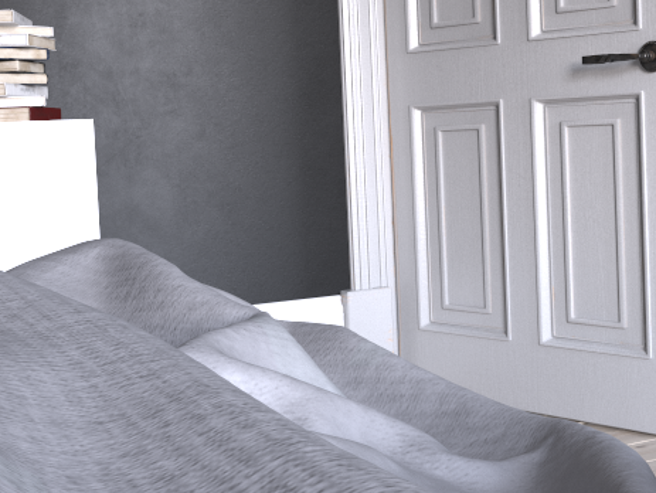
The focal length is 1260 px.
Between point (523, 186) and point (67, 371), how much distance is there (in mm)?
2897

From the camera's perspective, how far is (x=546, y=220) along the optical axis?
3.49 metres

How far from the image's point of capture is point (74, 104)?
3.52m

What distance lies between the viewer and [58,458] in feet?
1.95

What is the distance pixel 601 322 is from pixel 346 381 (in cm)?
243

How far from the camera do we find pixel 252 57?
3.73m

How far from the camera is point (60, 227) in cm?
287

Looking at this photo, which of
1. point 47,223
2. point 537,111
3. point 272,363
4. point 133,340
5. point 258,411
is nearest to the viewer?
point 258,411

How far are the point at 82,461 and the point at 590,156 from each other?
2901 millimetres

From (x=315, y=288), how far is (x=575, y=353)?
85 centimetres

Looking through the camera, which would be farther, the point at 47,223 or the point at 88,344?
the point at 47,223

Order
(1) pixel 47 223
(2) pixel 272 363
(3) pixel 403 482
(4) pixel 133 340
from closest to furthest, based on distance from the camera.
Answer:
(3) pixel 403 482
(4) pixel 133 340
(2) pixel 272 363
(1) pixel 47 223

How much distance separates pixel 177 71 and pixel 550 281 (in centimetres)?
122

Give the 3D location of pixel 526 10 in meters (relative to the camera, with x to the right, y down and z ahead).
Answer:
(0.55, -0.66, 3.45)

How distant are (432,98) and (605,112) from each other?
25.1 inches

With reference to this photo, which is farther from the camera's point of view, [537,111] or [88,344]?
[537,111]

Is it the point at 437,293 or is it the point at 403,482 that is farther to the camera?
the point at 437,293

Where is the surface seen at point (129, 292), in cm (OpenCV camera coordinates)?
(-18, 4, 115)

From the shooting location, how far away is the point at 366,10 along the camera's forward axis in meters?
3.87

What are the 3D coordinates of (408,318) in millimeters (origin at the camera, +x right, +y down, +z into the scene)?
(254, 224, 3942)

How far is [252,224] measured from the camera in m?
3.76

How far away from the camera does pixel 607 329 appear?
3368 mm

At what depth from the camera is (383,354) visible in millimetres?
1053
